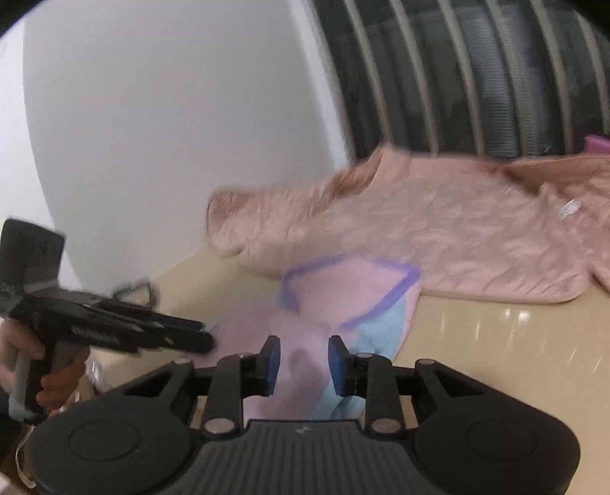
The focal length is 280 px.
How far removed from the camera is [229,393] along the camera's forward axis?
0.234 ft

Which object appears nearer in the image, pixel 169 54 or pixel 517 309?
pixel 517 309

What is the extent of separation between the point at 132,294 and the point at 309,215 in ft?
1.250

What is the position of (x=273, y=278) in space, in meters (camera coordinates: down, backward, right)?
(0.004, -0.389, -0.045)

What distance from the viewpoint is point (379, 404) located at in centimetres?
6.5

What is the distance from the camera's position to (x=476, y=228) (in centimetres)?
35.5

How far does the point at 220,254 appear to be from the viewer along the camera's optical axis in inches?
21.32

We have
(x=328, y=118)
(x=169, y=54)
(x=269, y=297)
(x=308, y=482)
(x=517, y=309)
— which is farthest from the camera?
(x=328, y=118)

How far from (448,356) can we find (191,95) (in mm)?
723

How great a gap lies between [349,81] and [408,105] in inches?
8.94

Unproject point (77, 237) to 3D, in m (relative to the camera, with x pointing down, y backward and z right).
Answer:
(-0.076, -0.416, -0.444)

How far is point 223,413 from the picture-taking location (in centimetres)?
6.1

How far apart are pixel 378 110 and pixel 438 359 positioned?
0.759 metres

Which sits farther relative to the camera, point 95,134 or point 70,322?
point 95,134

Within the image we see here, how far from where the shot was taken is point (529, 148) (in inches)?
20.08

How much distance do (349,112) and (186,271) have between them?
709 millimetres

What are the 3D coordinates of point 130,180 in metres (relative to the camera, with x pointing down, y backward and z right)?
(-0.199, -0.484, -0.365)

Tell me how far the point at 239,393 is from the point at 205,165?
0.661m

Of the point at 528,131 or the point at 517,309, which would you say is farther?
the point at 528,131

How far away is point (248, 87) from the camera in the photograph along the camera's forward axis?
665mm

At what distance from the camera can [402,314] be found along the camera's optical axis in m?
0.239

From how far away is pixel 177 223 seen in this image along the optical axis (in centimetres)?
58.6

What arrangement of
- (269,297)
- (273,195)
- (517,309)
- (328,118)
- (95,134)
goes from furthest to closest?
(328,118) > (273,195) > (95,134) > (269,297) > (517,309)
